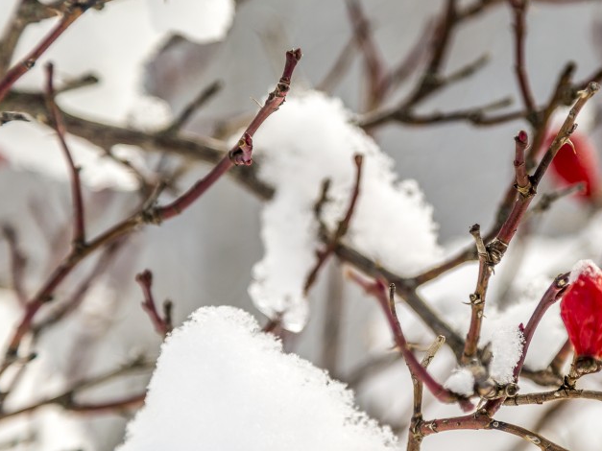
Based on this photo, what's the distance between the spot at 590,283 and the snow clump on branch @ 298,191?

70 millimetres

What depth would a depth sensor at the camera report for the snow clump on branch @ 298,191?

202 millimetres

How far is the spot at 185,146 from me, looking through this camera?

198 millimetres

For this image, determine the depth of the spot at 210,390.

156 millimetres

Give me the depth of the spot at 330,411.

160 millimetres

